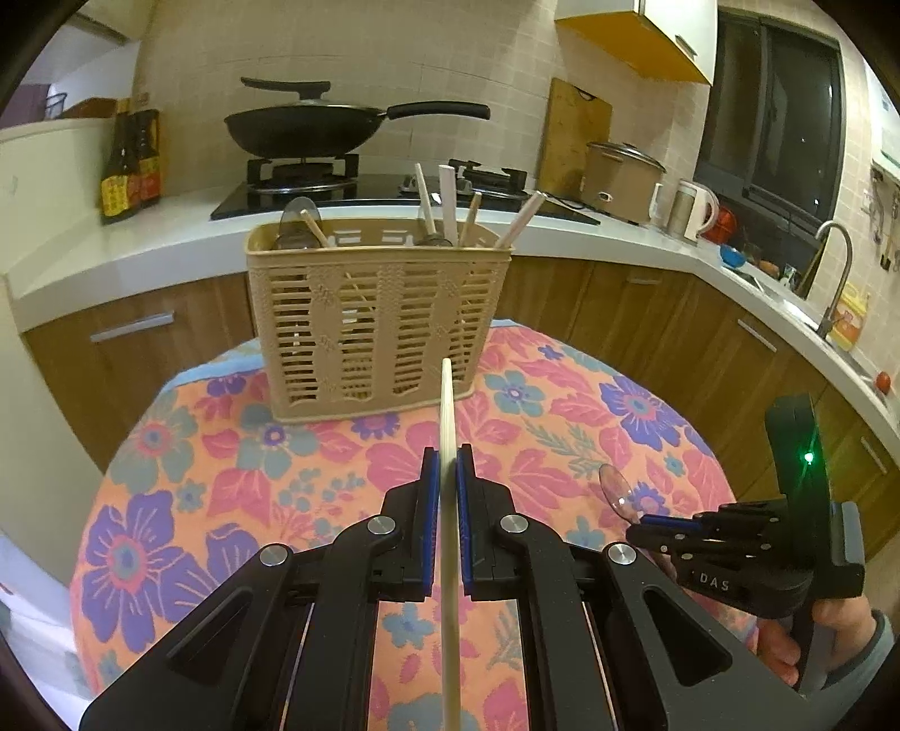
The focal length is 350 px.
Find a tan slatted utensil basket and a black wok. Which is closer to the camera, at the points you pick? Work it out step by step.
Tan slatted utensil basket: pixel (358, 323), depth ≈ 22.8 cm
Black wok: pixel (307, 127), depth ≈ 42.0 cm
Depths: 22.8 < 42.0
Closer: tan slatted utensil basket
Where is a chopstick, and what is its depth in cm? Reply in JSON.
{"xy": [539, 199], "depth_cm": 20.2}
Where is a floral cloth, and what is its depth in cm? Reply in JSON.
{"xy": [207, 481], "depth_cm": 20.2}
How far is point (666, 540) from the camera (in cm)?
17.7
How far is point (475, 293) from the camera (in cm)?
25.4
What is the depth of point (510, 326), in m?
0.440
